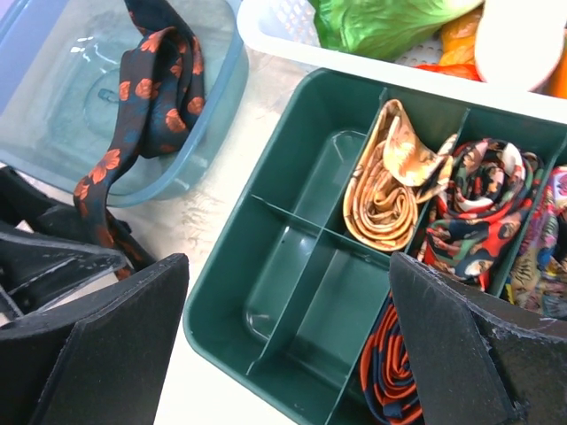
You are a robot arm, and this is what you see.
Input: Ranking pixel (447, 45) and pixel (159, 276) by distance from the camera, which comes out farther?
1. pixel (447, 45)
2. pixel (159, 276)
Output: 1
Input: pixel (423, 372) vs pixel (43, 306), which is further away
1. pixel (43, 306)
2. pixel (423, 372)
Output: 1
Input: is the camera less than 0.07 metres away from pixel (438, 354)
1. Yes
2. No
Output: 2
